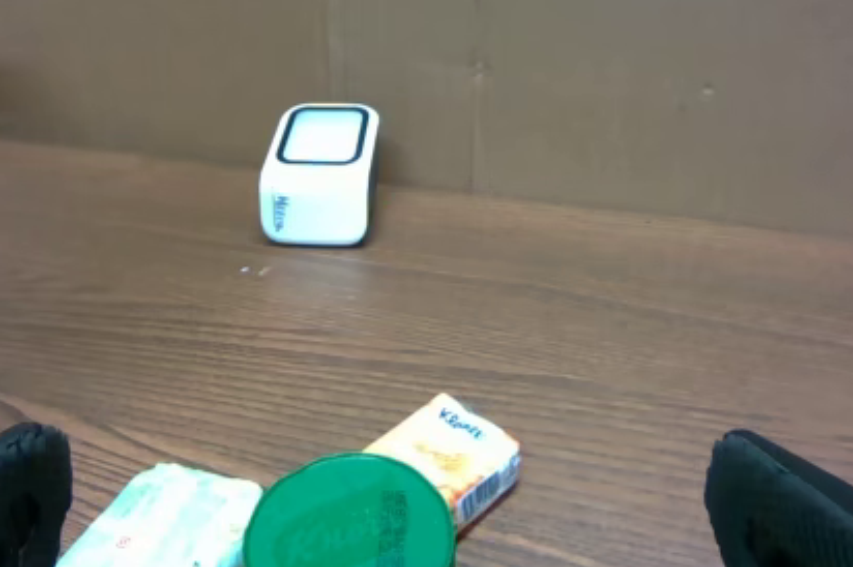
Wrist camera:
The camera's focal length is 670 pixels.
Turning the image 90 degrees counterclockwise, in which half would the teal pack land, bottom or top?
bottom

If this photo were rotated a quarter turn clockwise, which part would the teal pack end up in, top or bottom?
top

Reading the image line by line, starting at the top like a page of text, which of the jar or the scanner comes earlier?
the scanner

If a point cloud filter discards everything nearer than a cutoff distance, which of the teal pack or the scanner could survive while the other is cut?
the scanner

